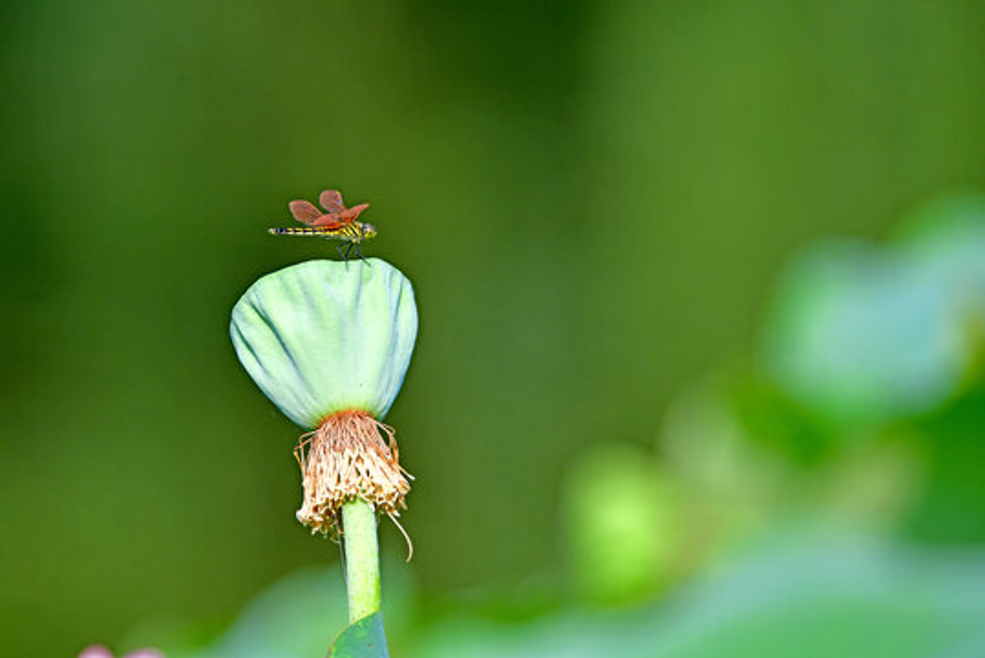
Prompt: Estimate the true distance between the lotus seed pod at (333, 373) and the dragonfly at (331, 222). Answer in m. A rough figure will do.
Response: 0.06 meters

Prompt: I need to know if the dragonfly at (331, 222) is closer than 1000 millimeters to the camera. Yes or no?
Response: yes

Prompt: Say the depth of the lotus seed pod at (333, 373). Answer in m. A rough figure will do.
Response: 0.52 meters

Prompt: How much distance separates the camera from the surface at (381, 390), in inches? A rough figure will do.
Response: 20 inches

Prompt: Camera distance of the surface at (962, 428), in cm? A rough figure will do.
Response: 66 centimeters

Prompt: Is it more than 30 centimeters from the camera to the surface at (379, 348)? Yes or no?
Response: yes

